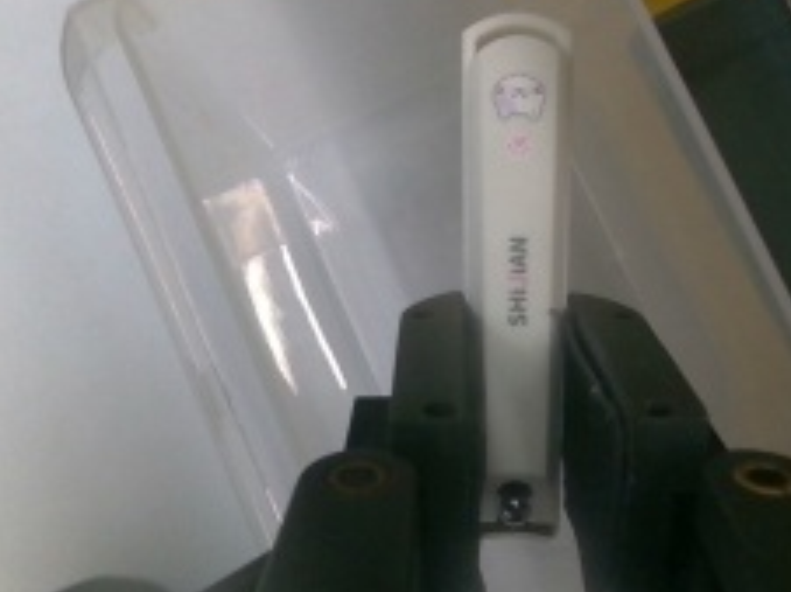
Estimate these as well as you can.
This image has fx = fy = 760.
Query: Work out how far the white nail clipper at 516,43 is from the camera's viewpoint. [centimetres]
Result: about 8.7 cm
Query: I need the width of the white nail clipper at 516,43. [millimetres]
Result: about 11 mm
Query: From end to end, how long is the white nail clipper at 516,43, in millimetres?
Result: about 60 mm
